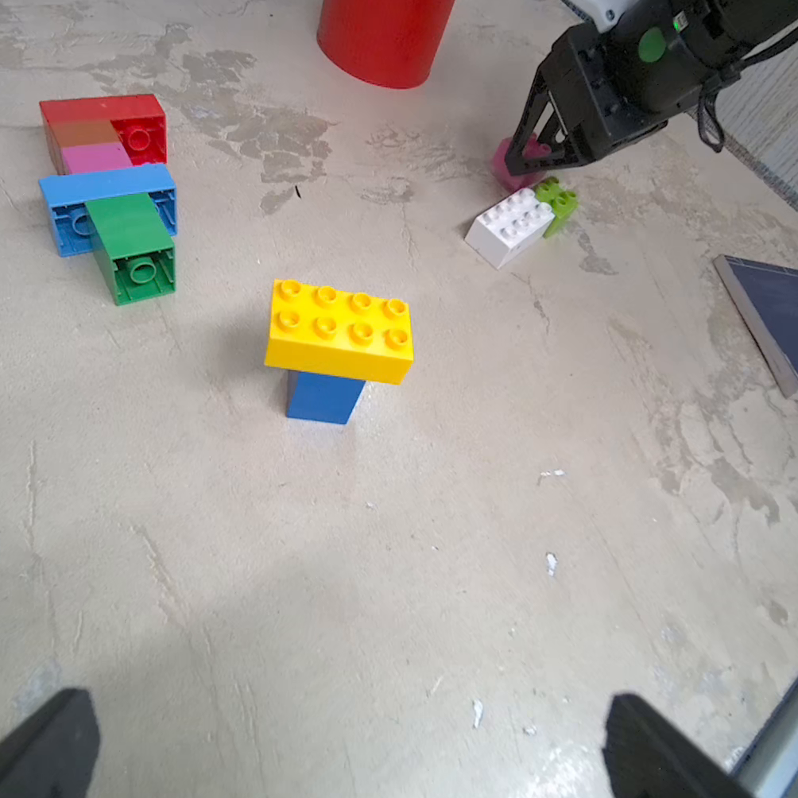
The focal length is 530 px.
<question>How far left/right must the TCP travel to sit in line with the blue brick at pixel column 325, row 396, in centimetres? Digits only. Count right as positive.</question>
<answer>-1.5</answer>
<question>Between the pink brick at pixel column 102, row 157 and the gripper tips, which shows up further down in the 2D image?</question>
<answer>the gripper tips</answer>
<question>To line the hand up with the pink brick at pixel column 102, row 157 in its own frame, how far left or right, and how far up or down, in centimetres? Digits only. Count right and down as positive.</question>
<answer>(-13.3, -7.5)</answer>
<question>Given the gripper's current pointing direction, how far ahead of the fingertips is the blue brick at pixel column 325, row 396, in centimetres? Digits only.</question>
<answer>16.6</answer>
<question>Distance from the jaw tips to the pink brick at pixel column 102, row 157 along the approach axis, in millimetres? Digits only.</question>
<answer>245</answer>
